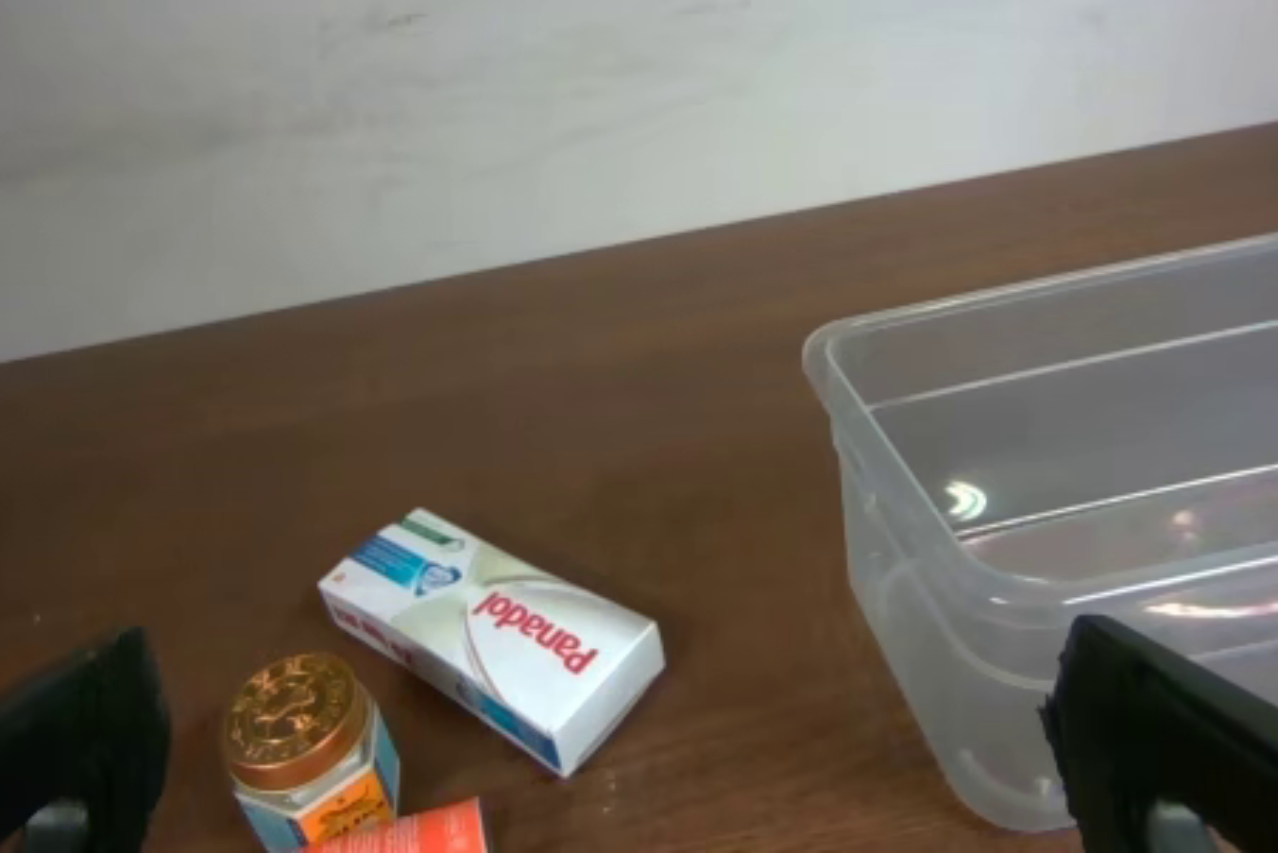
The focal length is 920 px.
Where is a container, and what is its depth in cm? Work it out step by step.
Position in the image: (310, 749)
Opposite edges: (229, 772), (384, 726)
Apparent span = sqrt((384 - 229)^2 + (772 - 726)^2) = 162 px
Actual span ≈ 4.1 cm
Depth = focal length * actual span / apparent span = 920 * 4.1 / 162 = 23.3 cm
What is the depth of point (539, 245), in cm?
62.1
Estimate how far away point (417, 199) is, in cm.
59.6
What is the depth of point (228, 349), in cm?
57.4
